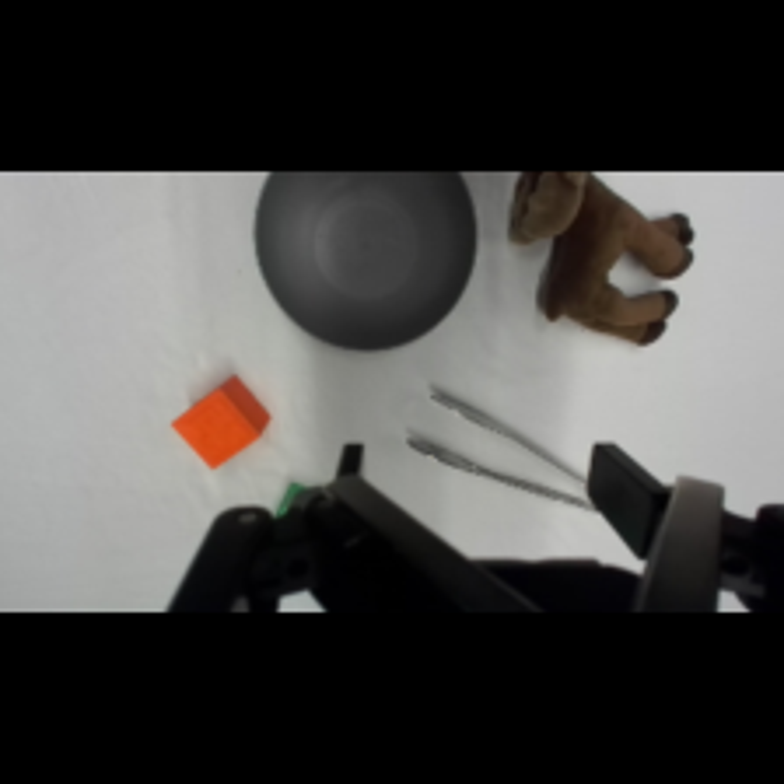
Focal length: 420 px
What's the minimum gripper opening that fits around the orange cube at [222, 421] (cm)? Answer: Approximately 7 cm.
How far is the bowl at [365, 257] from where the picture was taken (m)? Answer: Approximately 0.39 m.
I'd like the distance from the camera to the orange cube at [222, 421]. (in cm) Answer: Approximately 38 cm.
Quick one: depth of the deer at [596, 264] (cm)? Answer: Approximately 36 cm.
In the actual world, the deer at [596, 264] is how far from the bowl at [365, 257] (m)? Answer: Approximately 0.20 m.
